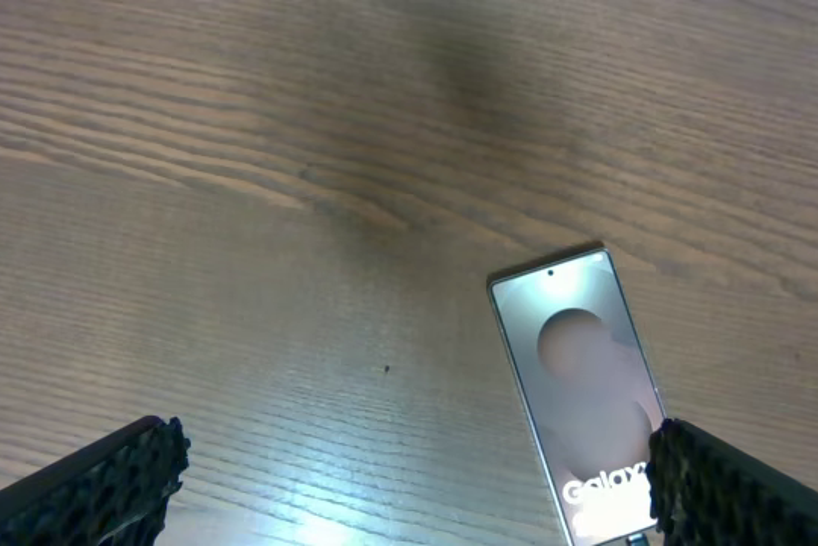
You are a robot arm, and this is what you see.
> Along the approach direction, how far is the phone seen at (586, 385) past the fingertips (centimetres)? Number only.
15.8
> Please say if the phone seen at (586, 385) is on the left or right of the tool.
right
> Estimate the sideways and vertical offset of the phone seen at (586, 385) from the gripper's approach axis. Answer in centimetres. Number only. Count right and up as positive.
(9.9, -11.3)
